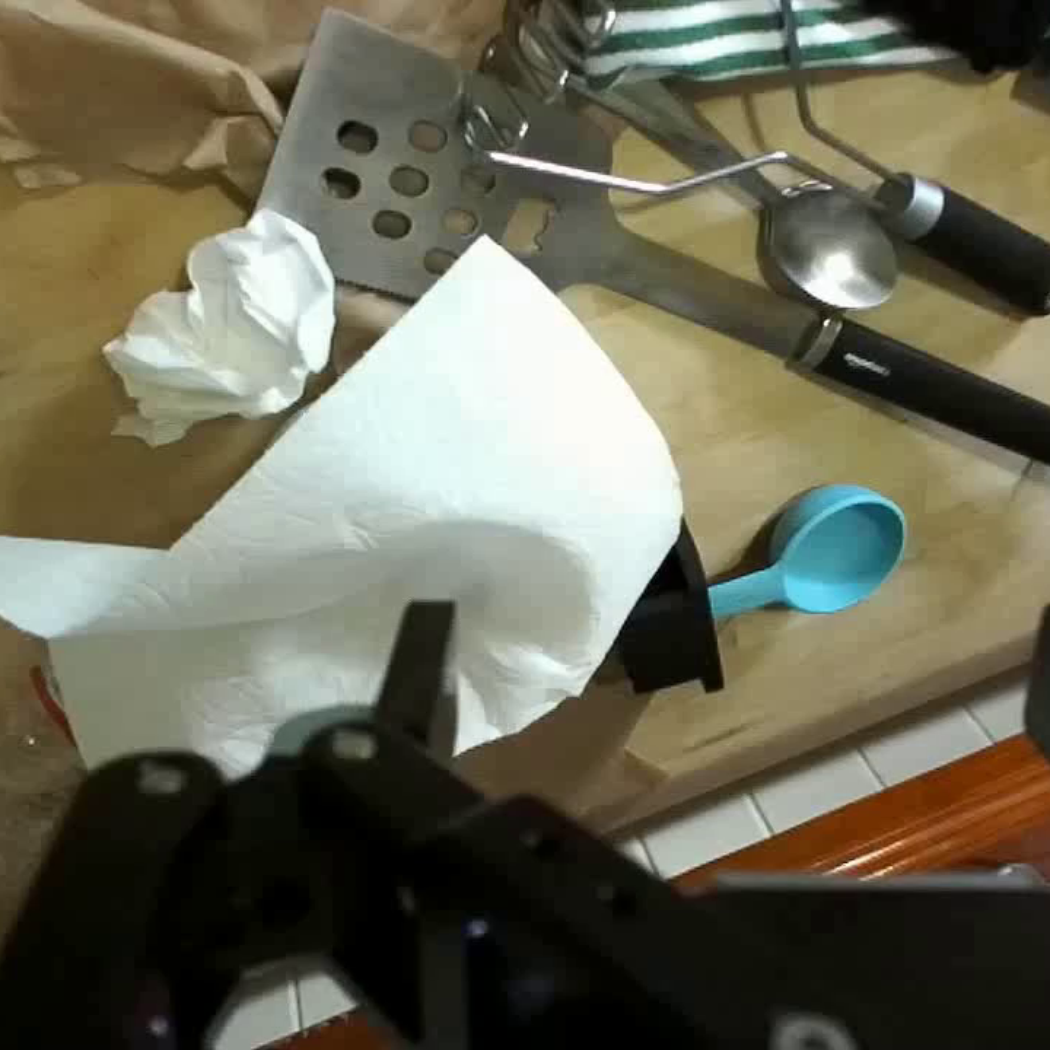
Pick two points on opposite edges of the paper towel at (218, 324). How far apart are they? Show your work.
Actual size ≈ 8.3 cm
Opposite edges: (105, 356), (333, 293)
Size in the image = √((333 − 105)² + (356 − 293)²) = 237 px
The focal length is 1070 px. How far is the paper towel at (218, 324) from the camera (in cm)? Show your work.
Distance from the camera = focal length × actual size / size in the image = 1070 × 8.3 / 237 = 37.5 cm
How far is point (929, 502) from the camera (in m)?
0.57
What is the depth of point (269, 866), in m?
0.11
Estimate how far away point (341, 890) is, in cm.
11.6
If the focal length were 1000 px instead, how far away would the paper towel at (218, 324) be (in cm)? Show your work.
Distance from the camera = focal length × actual size / size in the image = 1000 × 8.3 / 237 = 35.0 cm
